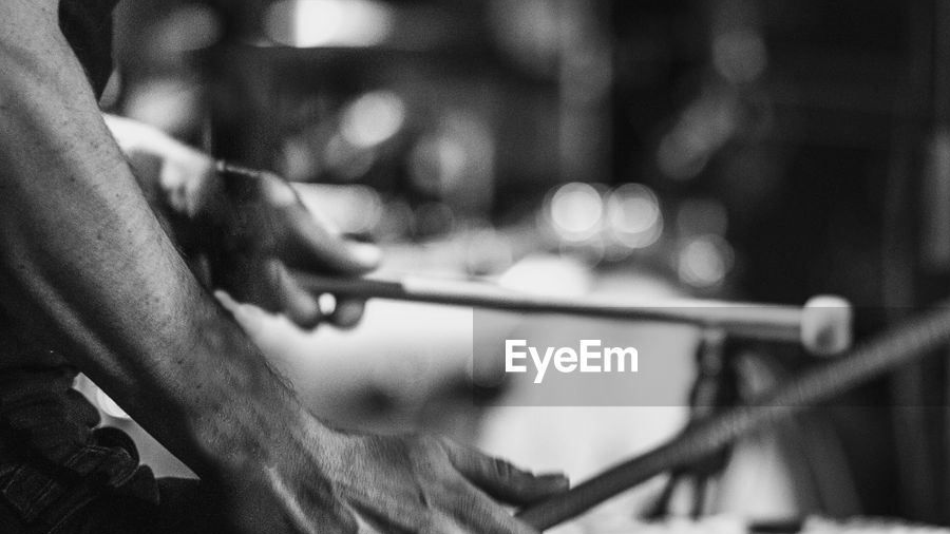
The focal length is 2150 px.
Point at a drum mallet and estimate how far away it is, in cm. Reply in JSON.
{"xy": [701, 313], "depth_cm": 112.5}
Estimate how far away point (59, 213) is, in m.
0.711
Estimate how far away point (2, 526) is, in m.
0.761
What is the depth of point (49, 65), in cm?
70.9
